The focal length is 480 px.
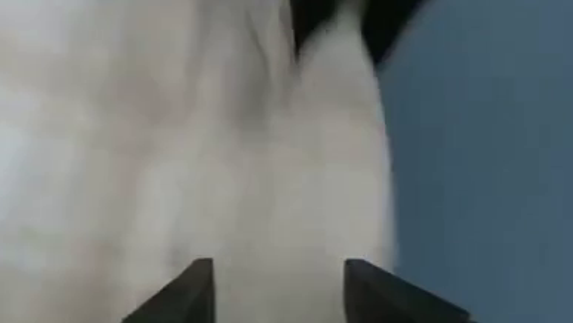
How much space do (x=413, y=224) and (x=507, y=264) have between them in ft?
0.160

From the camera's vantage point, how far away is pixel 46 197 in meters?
0.139

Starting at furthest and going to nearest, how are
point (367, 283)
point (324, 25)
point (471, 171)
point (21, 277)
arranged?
point (471, 171) → point (324, 25) → point (21, 277) → point (367, 283)

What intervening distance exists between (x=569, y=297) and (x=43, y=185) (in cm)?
22.5

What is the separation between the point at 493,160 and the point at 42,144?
20.4cm

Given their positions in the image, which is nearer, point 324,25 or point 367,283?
point 367,283

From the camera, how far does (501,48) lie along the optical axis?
0.288 m

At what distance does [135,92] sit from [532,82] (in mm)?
225

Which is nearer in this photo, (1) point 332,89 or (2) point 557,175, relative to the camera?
(1) point 332,89

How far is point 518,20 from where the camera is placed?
12.02 inches

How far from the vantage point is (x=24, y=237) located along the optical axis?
0.431 ft

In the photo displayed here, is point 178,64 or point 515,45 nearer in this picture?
point 178,64

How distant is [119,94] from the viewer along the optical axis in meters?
0.162

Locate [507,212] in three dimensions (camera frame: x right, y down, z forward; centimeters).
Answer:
(10.2, 2.4, 23.3)

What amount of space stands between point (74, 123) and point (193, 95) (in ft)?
0.141

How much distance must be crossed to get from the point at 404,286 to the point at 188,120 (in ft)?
0.341

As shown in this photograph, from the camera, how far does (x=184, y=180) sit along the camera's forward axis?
15.9cm

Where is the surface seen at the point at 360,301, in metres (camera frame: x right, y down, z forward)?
(0.014, 0.027, 0.094)

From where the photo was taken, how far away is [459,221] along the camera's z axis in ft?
0.717

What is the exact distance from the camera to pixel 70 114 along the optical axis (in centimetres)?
15.2

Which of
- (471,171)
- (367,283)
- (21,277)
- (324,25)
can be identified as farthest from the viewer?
(471,171)

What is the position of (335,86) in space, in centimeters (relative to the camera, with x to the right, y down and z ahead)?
(1.8, -2.8, 18.6)

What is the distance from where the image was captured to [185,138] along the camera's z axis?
0.544ft
